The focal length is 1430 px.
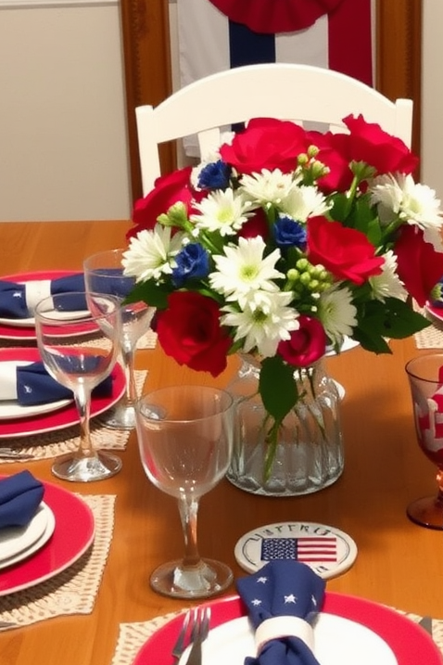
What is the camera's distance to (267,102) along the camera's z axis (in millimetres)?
2148

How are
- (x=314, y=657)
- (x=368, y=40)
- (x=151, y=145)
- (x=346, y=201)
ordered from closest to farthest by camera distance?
(x=314, y=657)
(x=346, y=201)
(x=151, y=145)
(x=368, y=40)

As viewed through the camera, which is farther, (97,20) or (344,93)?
(97,20)

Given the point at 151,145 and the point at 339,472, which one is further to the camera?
the point at 151,145

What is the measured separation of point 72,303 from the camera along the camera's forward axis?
1628 millimetres

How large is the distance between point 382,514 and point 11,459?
407 mm

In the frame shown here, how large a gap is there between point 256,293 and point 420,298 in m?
0.20

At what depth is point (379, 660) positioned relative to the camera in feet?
3.63

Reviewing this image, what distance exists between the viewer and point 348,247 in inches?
48.5

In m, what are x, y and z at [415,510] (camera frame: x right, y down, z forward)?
(0.18, 0.17, 1.36)

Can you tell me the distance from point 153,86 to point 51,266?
1291mm

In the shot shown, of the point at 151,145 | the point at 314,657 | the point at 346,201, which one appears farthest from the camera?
the point at 151,145

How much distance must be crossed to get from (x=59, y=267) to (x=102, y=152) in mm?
1329

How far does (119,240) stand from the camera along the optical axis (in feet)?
6.88

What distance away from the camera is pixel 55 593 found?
4.13ft

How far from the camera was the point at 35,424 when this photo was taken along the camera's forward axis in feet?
5.14

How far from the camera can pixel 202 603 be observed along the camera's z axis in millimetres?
1235

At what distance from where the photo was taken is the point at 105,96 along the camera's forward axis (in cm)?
326

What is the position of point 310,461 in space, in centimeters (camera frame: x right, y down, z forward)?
(9, 13, 140)

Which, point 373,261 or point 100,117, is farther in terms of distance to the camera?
point 100,117

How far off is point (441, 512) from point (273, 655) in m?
0.35

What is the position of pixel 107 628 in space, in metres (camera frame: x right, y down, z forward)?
(-0.10, 0.25, 1.21)

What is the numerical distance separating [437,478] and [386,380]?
0.98 ft
